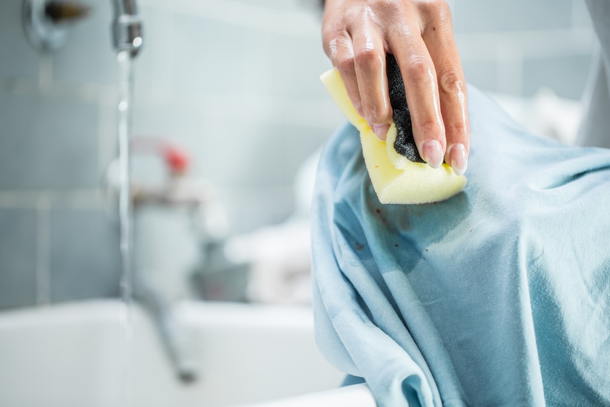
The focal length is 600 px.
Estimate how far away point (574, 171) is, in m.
0.358
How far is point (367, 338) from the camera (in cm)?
30.9
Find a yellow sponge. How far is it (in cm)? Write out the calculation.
Location: (392, 164)
Edges: (320, 78), (436, 201)
Apparent size = sqrt((436 - 320)^2 + (201 - 78)^2) = 169 px
Actual size ≈ 9.5 cm
Distance from the camera = focal length * actual size / apparent size = 600 * 9.5 / 169 = 33.7 cm
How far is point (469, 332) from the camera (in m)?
0.318
